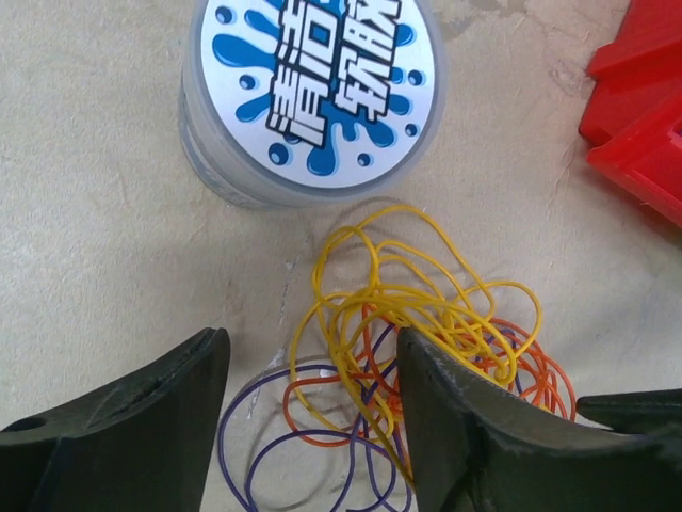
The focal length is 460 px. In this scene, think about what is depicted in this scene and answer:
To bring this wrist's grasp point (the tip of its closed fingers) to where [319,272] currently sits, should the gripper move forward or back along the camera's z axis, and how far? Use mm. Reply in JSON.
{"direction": "forward", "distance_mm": 33}

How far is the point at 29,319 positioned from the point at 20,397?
0.026 m

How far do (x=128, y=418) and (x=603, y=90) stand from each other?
23.9 cm

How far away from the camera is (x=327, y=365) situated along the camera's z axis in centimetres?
18.5

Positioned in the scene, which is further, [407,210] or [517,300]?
[517,300]

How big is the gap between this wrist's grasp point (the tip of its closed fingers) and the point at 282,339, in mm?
36

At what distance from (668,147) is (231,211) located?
17.7 cm

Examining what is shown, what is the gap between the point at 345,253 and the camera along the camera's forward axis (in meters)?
0.187

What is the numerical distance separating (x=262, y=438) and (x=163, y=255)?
0.081m

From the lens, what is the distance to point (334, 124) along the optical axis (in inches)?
4.29

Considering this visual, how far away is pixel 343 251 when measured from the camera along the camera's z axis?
0.187m

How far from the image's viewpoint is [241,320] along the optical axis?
0.174 metres

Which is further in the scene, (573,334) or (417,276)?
(573,334)

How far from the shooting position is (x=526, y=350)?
0.212 m

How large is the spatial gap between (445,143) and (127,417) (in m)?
0.168

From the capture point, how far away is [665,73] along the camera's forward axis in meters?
0.185

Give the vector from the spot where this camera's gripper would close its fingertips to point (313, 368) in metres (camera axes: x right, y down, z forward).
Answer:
(-0.001, 0.018, 0.034)

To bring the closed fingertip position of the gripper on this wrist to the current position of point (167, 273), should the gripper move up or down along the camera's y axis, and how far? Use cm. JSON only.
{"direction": "up", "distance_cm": 2.0}

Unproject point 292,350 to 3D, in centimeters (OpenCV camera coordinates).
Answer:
(-1.9, 3.7, 18.1)

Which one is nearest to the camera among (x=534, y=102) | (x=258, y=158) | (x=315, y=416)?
(x=258, y=158)

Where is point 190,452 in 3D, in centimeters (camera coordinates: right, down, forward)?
(-3.5, 4.5, 10.4)

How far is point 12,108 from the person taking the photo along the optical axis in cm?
14.3

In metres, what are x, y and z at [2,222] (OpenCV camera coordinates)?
(-0.108, -0.011, 0.144)

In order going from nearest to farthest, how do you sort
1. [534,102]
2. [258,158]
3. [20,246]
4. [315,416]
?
[258,158]
[20,246]
[315,416]
[534,102]

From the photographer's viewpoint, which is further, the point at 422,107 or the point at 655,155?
the point at 655,155

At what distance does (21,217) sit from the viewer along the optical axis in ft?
0.479

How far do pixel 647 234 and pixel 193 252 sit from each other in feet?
0.775
